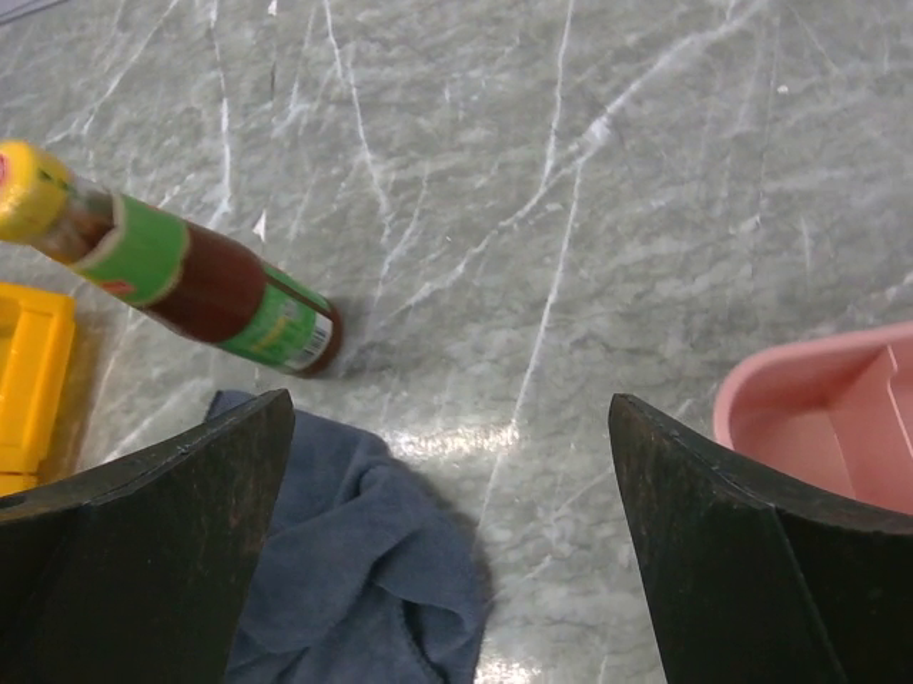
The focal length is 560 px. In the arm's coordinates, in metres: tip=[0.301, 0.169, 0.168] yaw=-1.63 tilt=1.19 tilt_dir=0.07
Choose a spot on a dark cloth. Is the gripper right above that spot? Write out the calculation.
Dark cloth: at (365, 597)
Where the gripper would land: (554, 458)
Gap right in the image ≈ -0.095 m
Gap up in the image ≈ -0.069 m
Image right, in the arm's axes = (cos(yaw), sin(yaw)) = (cos(-1.63), sin(-1.63)) = (-0.059, -0.998)
Image up, in the arm's axes = (-sin(yaw), cos(yaw)) = (0.998, -0.059)
Move = gap right × image right + gap up × image up = -0.095 × (-0.059, -0.998) + (-0.069) × (0.998, -0.059) = (-0.063, 0.099) m
New position = tip + move = (0.301, 0.169) + (-0.063, 0.099) = (0.238, 0.268) m
Length of the move = √((-0.063)² + 0.099²) = 0.117 m
Lined up (within 0.02 m)? 0.117 ≥ 0.02, so no
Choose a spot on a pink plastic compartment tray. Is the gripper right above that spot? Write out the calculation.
Pink plastic compartment tray: at (819, 409)
Where the gripper would land: (554, 458)
Gap right in the image ≈ 0.126 m
Gap up in the image ≈ 0.018 m
Image right, in the arm's axes = (cos(yaw), sin(yaw)) = (cos(-1.63), sin(-1.63)) = (-0.059, -0.998)
Image up, in the arm's axes = (-sin(yaw), cos(yaw)) = (0.998, -0.059)
Move = gap right × image right + gap up × image up = 0.126 × (-0.059, -0.998) + 0.018 × (0.998, -0.059) = (0.011, -0.127) m
New position = tip + move = (0.301, 0.169) + (0.011, -0.127) = (0.312, 0.042) m
Length of the move = √(0.011² + (-0.127)²) = 0.127 m
Lined up (within 0.02 m)? 0.127 ≥ 0.02, so no
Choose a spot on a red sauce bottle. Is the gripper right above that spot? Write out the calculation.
Red sauce bottle: at (179, 271)
Where the gripper would land: (554, 458)
Gap right in the image ≈ -0.127 m
Gap up in the image ≈ 0.068 m
Image right, in the arm's axes = (cos(yaw), sin(yaw)) = (cos(-1.63), sin(-1.63)) = (-0.059, -0.998)
Image up, in the arm's axes = (-sin(yaw), cos(yaw)) = (0.998, -0.059)
Move = gap right × image right + gap up × image up = -0.127 × (-0.059, -0.998) + 0.068 × (0.998, -0.059) = (0.075, 0.123) m
New position = tip + move = (0.301, 0.169) + (0.075, 0.123) = (0.376, 0.292) m
Length of the move = √(0.075² + 0.123²) = 0.144 m
Lined up (within 0.02 m)? 0.144 ≥ 0.02, so no
